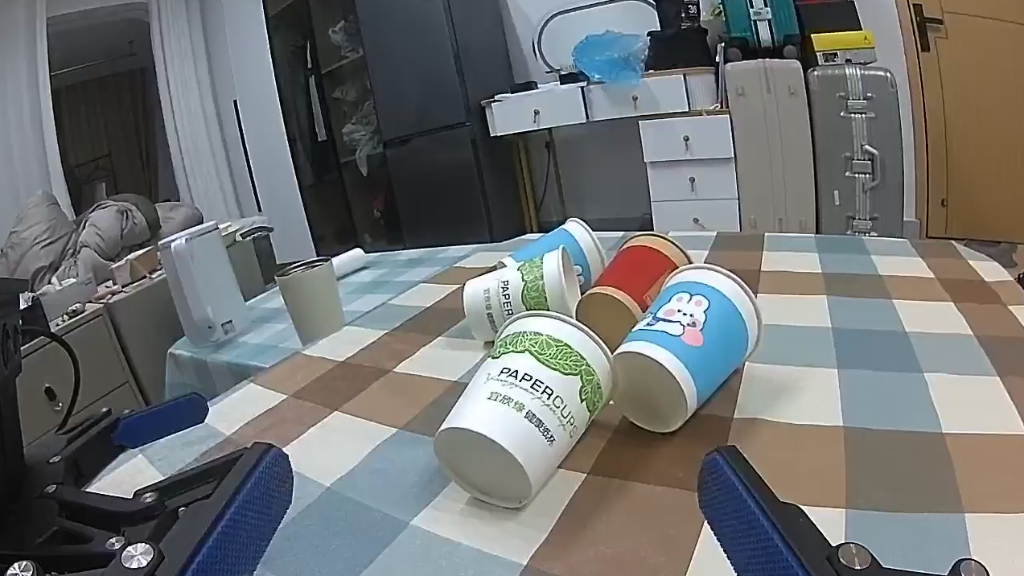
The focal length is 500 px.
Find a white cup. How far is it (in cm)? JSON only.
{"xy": [532, 398], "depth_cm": 21.8}
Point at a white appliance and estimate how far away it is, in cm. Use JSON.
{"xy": [192, 257], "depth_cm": 78.2}
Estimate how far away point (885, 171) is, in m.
1.261
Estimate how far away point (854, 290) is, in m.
0.359
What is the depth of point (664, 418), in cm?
24.6
